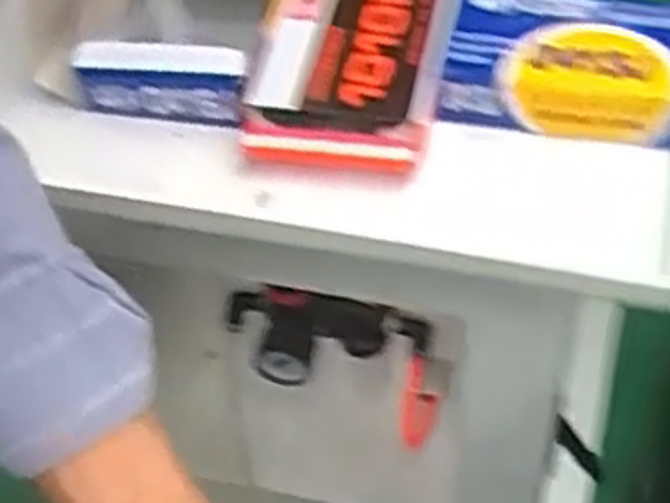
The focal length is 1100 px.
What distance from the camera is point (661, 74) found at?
0.505m

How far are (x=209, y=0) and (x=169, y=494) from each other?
11.09 inches

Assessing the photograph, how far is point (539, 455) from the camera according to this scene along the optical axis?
749 millimetres

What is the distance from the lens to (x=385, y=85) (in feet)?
1.718

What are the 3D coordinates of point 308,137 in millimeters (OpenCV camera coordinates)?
(-12, -52, 510)

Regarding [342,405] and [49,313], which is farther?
[342,405]

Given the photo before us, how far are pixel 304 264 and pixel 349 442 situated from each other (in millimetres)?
259

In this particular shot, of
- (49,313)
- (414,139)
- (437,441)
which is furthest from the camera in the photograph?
(437,441)

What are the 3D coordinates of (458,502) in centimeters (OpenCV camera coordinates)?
(9.0, 18.1, 77.8)

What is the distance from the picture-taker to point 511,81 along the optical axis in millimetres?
512

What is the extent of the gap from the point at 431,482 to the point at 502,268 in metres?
0.350

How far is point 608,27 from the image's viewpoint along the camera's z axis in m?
0.524

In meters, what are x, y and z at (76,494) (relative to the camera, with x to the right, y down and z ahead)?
(-0.095, 0.090, 0.402)

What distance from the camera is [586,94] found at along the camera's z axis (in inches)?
19.96

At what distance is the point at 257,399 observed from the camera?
2.746 ft

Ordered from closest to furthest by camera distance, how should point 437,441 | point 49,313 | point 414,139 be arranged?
point 49,313
point 414,139
point 437,441

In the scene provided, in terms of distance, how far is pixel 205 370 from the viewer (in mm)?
906

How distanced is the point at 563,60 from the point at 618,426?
1.780 ft

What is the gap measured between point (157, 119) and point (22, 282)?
6.72 inches

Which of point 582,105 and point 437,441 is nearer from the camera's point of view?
point 582,105

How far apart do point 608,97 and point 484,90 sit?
5.7 cm

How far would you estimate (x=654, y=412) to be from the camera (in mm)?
963

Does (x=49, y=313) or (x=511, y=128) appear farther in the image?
(x=511, y=128)
